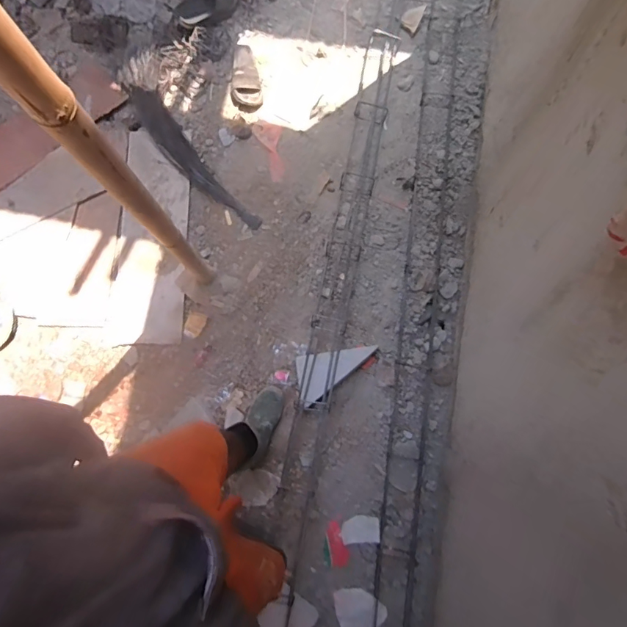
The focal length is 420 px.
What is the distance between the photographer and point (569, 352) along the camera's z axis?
0.761m

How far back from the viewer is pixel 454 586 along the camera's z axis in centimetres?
107.2

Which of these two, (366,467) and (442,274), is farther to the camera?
(442,274)

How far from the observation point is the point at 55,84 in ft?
1.580

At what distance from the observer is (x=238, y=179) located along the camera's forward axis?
1.585 meters

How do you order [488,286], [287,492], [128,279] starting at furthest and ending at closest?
1. [128,279]
2. [287,492]
3. [488,286]

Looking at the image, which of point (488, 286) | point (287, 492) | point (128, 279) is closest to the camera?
point (488, 286)

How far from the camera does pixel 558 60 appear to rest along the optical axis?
3.156ft

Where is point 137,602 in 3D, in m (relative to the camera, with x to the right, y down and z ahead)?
(-0.095, 0.156, 0.227)

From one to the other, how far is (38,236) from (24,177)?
0.765ft

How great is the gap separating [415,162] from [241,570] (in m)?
1.371

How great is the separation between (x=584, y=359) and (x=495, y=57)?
1.218 meters

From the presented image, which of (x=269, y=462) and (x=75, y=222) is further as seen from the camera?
(x=75, y=222)

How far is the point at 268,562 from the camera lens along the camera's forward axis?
77.1 centimetres

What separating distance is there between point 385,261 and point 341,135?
0.515 meters

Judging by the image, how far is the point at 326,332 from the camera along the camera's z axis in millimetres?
1429

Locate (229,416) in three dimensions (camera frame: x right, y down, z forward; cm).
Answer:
(-27.6, 33.9, 138.5)

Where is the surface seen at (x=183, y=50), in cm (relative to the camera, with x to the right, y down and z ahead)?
(-50.5, -101.9, 163.4)

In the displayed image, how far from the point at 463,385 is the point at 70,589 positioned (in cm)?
119.6

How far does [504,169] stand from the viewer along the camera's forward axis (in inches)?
47.11

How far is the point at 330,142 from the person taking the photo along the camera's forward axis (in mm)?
1587

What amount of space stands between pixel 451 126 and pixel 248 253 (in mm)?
889

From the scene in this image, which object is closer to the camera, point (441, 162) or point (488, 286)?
point (488, 286)
